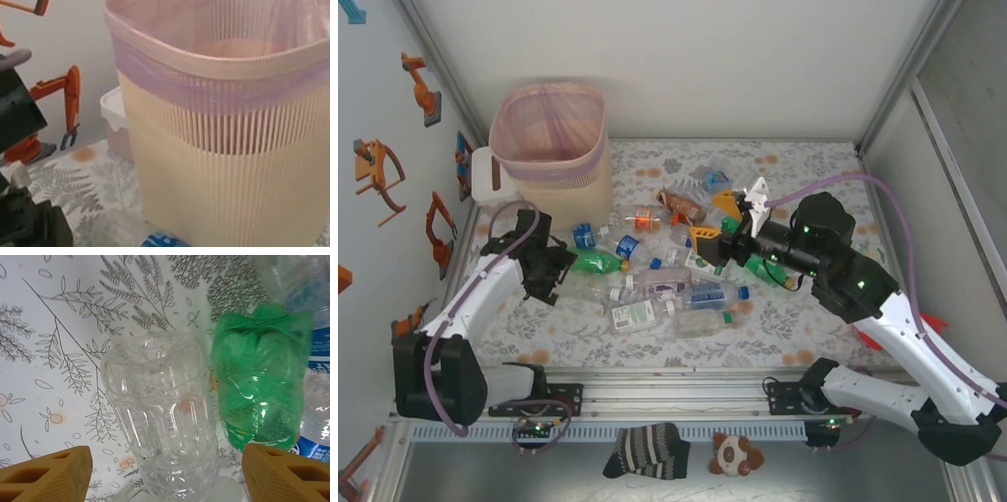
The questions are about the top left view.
the bin at column 239, row 155 distance from lens: 481 mm.
pixel column 24, row 101 distance from lens: 391 mm.
pixel column 261, row 229 distance from lens: 545 mm.
pixel column 202, row 22 distance from lens: 658 mm.
pixel column 203, row 26 distance from lens: 661 mm.
pixel column 162, row 114 distance from lens: 511 mm.
camera-nearest of pixel column 8, row 219 and pixel column 270, row 165: Pixel column 8, row 219.
